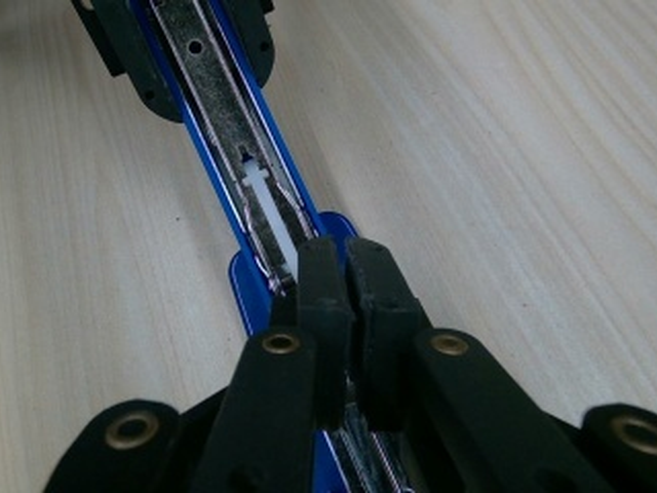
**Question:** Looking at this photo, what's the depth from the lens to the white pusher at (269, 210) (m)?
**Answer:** 0.137 meters

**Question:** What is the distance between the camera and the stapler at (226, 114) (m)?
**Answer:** 0.134 meters

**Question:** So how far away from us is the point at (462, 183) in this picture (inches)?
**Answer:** 6.8 inches

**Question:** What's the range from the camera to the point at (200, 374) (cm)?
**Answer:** 15.8 centimeters

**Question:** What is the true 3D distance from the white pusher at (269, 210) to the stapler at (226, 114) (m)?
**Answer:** 0.032 meters

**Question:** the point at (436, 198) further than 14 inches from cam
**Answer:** no

